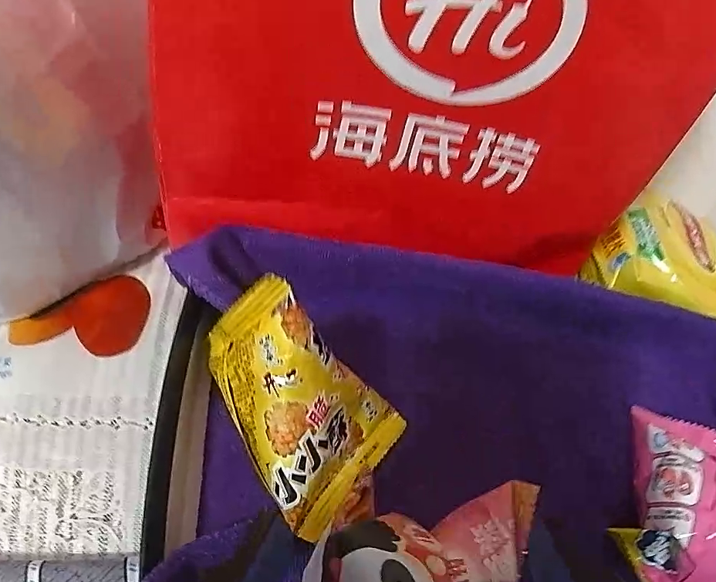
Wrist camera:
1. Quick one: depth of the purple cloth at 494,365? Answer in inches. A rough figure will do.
The camera is 9 in from the purple cloth at 494,365.
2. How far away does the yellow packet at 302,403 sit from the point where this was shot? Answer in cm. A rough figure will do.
15 cm or so.
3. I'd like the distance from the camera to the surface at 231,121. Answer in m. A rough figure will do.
About 0.18 m from the camera.
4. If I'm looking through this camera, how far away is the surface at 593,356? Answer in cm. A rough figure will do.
Roughly 24 cm.
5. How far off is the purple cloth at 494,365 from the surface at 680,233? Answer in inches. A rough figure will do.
About 8 in apart.
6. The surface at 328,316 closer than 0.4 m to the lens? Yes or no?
Yes.
